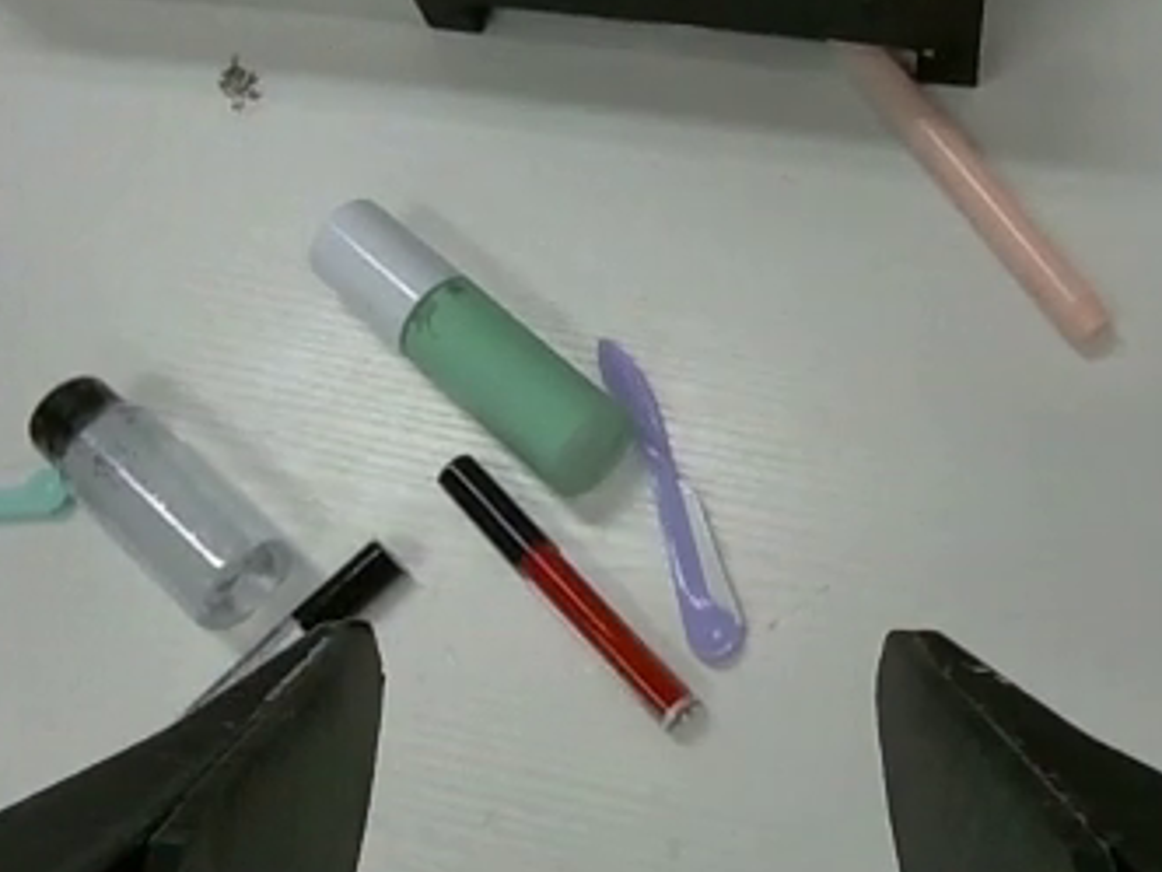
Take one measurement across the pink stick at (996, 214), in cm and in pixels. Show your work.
Physical span ≈ 12.3 cm
Edge pixels: (858, 46), (1107, 348)
Span in pixels = √((1107 − 858)² + (348 − 46)²) = 391 px
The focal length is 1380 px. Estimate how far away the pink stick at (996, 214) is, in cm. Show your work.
Depth = focal length × physical span ÷ span in pixels = 1380 × 12.3 ÷ 391 = 43.4 cm
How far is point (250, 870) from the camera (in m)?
0.103
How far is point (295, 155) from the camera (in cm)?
47.2
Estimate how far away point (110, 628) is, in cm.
43.3
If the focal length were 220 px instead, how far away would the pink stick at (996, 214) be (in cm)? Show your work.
Depth = focal length × physical span ÷ span in pixels = 220 × 12.3 ÷ 391 = 6.9 cm
